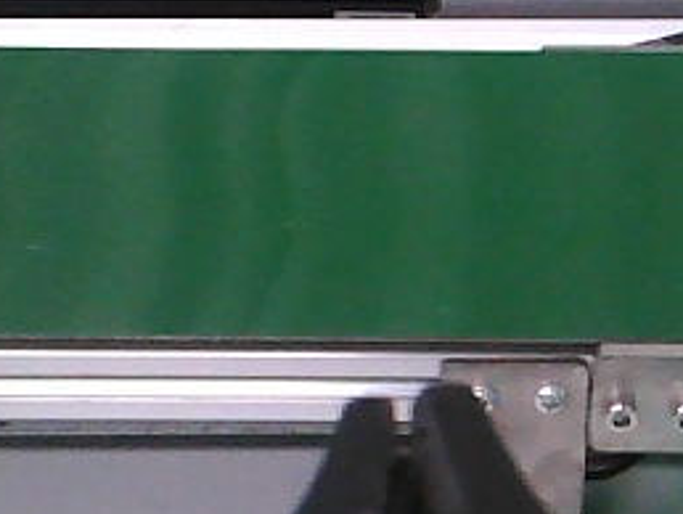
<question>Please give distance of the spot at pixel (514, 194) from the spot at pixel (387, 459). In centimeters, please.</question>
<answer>24.8 centimeters</answer>
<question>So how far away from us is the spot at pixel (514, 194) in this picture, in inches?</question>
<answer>13.5 inches</answer>
